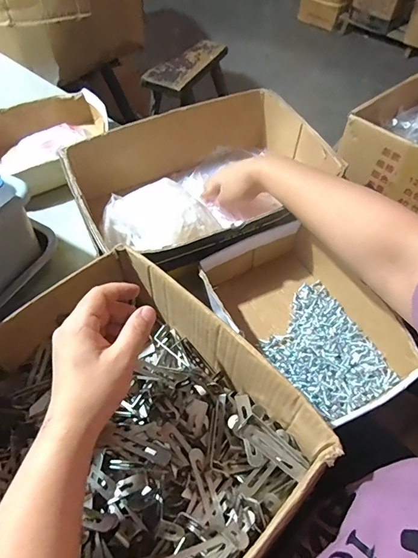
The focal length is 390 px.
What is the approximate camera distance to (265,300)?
0.527 meters

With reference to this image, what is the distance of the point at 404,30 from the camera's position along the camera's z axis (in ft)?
7.600

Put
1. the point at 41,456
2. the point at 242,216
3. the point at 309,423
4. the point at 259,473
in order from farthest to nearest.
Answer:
the point at 242,216
the point at 259,473
the point at 309,423
the point at 41,456

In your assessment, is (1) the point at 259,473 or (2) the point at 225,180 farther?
(2) the point at 225,180

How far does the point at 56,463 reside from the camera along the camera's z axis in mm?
269

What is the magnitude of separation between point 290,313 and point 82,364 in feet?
0.991

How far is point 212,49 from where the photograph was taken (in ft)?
4.703

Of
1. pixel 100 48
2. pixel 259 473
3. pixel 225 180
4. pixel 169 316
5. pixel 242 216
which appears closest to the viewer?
pixel 259 473

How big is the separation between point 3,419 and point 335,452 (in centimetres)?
32.9

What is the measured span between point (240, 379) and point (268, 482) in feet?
0.333

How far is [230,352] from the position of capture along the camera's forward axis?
0.386 metres

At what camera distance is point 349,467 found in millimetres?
593

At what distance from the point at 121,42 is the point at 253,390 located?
4.456ft

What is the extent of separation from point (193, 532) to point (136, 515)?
5.5 cm

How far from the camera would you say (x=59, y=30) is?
1132mm

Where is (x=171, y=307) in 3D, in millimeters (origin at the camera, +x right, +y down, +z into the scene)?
(-42, 32, 441)

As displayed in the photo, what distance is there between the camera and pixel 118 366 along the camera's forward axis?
30.3 cm

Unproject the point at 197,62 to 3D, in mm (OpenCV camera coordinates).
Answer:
(-40, -783, 1395)

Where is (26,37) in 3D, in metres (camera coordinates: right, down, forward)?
(-0.522, -0.693, 1.105)

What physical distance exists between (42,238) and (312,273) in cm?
38.3

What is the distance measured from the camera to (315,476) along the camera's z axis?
0.300 metres

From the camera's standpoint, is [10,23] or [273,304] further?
[10,23]

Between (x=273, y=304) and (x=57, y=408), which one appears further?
(x=273, y=304)
